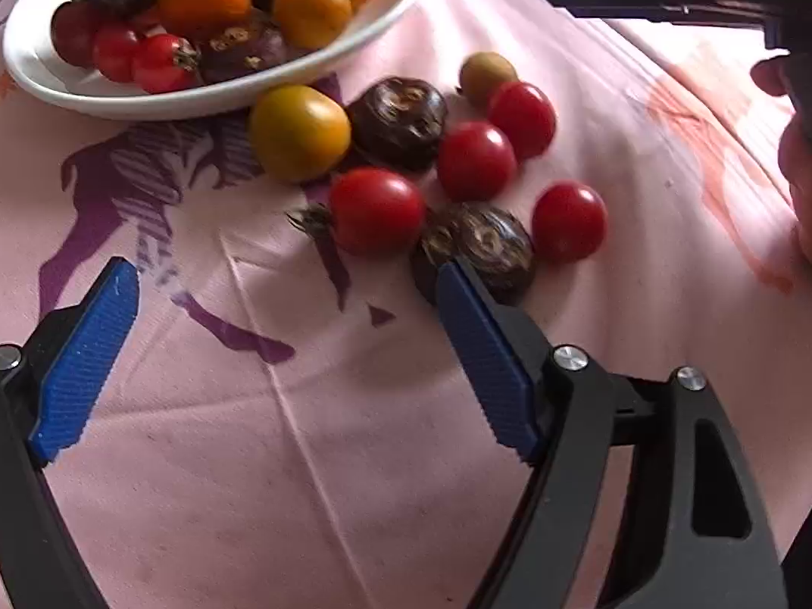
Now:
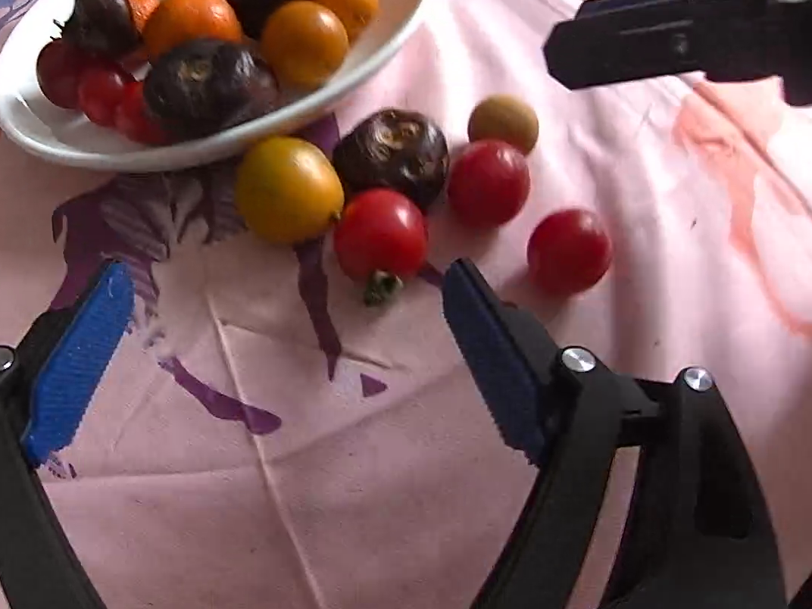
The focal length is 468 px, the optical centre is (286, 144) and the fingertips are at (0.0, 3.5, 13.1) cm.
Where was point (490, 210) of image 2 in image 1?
[489, 171]
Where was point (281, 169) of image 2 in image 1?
[293, 111]
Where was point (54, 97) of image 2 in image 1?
[67, 54]
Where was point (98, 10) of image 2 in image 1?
out of view
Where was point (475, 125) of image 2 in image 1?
[470, 88]
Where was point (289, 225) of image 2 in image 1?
[300, 164]
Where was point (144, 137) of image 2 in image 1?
[159, 88]
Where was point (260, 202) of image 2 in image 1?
[273, 142]
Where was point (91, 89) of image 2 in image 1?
[106, 46]
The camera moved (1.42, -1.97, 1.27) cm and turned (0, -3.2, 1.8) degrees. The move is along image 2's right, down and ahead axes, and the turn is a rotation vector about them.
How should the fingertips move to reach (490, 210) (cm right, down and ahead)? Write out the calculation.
In image 1: (489, 171)
Lens distortion: too large to triangulate
Depth by eye ≈ 14.7 cm
Right of the camera ≈ 6.9 cm
Down from the camera ≈ 2.3 cm
Offset = (right, down, depth) − fingertips = (6.9, 2.3, 14.7) − (0.0, 3.5, 13.1) = (6.9, -1.2, 1.6) cm
Between the fingers? no
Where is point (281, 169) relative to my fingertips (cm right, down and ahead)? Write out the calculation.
In image 1: (293, 111)
Lens distortion: small
With the camera's turn undone = (293, 111) rotated by (0, 3.2, -1.8) degrees = (318, 110)
Shift in y = 110 − 169 = -59 px
Pixels from centre = 110 − 144 = -34 px
Depth = (focal length × move down − pixels from centre × move ahead) ÷ shift = (468 × (-1.97) − (-34) × 1.27) ÷ (-59) = (-921.96 − (-43.18)) ÷ (-59) = -878.78 ÷ (-59) = 14.9 cm
Right of the camera = (x − centre x) × depth ÷ focal length = (281 − 286) × 14.9 ÷ 468 = -0.2 cm
Down from the camera = (y − centre y) × depth ÷ focal length = (169 − 144) × 14.9 ÷ 468 = 0.8 cm
Offset = (right, down, depth) − fingertips = (-0.2, 0.8, 14.9) − (0.0, 3.5, 13.1) = (-0.2, -2.7, 1.8) cm
Between the fingers? no
